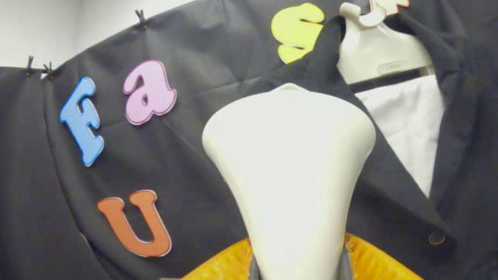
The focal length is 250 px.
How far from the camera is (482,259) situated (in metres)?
0.198

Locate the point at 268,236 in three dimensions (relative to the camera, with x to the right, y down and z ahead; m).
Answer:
(0.007, 0.052, 0.112)

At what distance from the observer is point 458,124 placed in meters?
0.219

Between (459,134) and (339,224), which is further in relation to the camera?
(459,134)

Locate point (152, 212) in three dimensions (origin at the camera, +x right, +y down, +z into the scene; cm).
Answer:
(-33.8, 27.9, 79.3)

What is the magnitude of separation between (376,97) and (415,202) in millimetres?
147

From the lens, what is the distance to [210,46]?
0.784 metres

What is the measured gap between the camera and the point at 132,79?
81.7cm

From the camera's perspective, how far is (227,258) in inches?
4.51

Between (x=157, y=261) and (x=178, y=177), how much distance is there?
0.400m

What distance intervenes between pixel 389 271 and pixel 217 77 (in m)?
0.760

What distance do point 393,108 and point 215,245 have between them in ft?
2.350

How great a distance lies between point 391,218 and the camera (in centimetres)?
24.7

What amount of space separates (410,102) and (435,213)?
157mm

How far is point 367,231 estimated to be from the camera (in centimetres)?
26.4

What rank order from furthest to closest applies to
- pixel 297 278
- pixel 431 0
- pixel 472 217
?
1. pixel 431 0
2. pixel 472 217
3. pixel 297 278

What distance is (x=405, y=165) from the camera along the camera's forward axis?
250 mm

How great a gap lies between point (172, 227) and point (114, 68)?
689 mm

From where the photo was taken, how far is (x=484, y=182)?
21.6 centimetres

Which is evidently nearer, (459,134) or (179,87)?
(459,134)

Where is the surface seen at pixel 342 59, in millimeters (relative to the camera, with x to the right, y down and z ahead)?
(117, -119, 294)

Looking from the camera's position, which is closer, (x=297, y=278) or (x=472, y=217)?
(x=297, y=278)

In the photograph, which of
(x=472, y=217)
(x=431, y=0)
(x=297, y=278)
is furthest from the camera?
(x=431, y=0)
